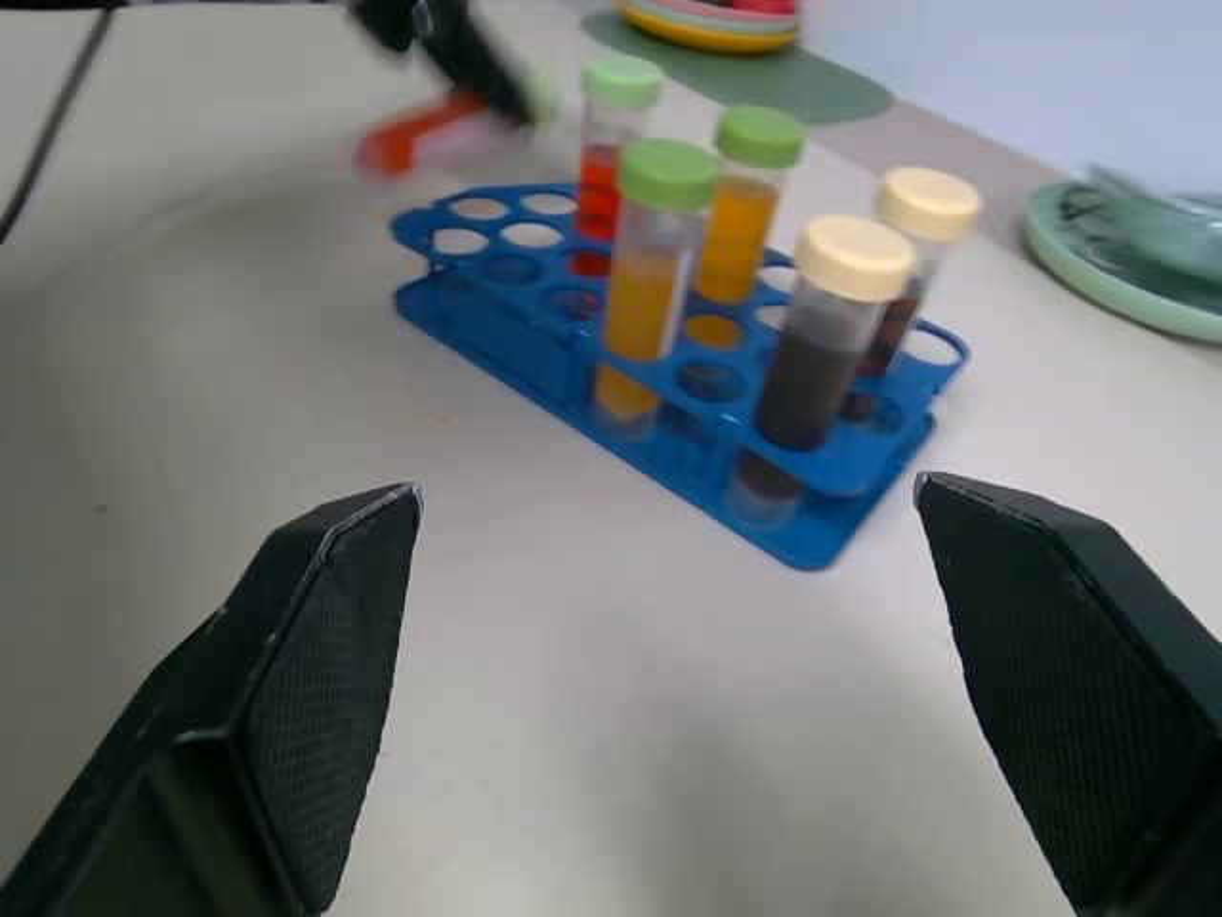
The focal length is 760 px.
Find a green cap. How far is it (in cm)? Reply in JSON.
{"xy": [663, 172], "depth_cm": 25.3}
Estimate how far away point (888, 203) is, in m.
0.274
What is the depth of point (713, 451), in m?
0.290
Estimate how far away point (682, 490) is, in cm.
29.9
